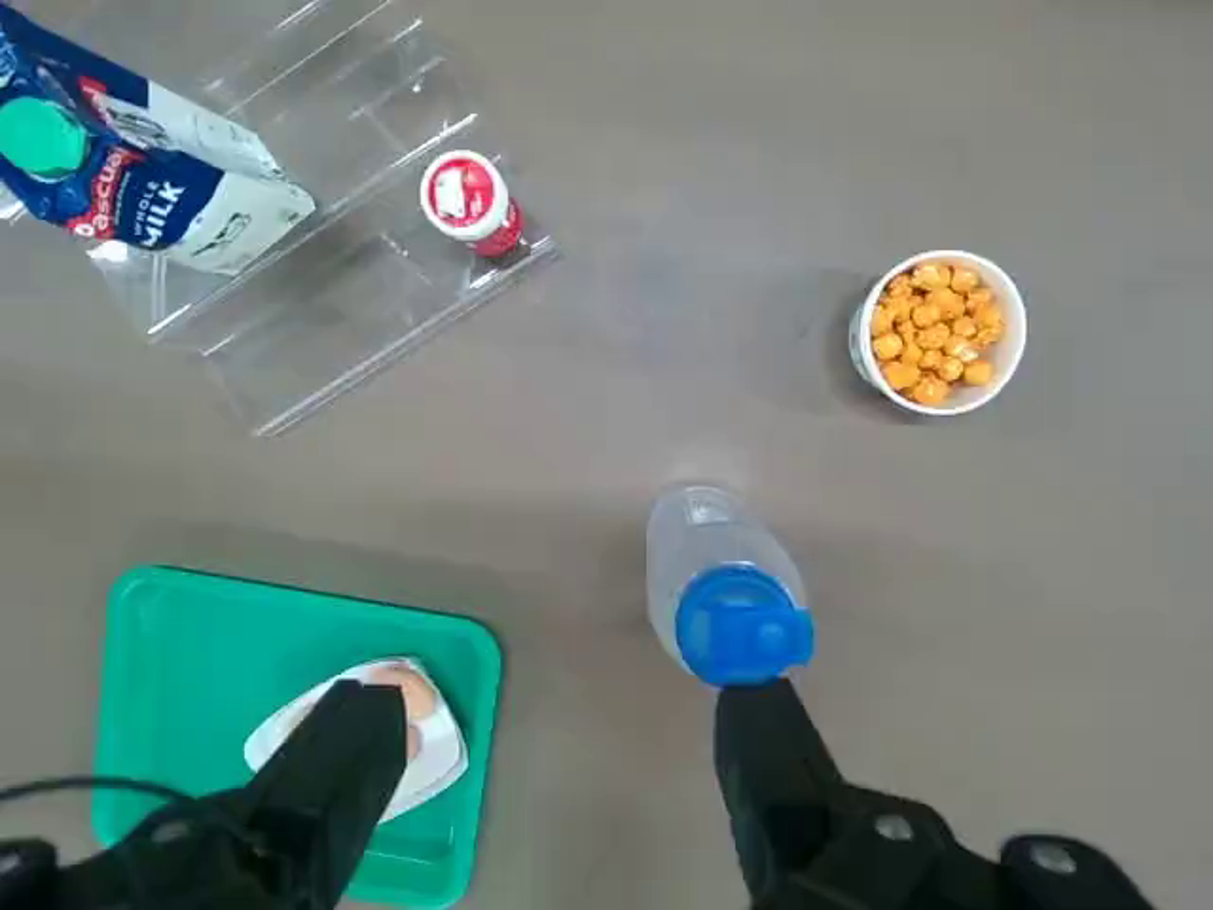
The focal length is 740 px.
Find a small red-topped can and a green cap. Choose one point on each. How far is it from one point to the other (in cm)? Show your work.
Small red-topped can: pixel (469, 207), depth ≈ 47.8 cm
Green cap: pixel (44, 141), depth ≈ 31.4 cm
Gap in the image plane ≈ 15.4 cm
Depth gap = 47.8 − 31.4 = 16.4 cm
Distance = √(gap in the image plane² + depth gap²) = √(15.4² + 16.4²) = 22.5 cm
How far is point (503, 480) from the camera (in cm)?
61.1
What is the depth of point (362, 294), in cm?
59.8
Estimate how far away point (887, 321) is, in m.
0.525
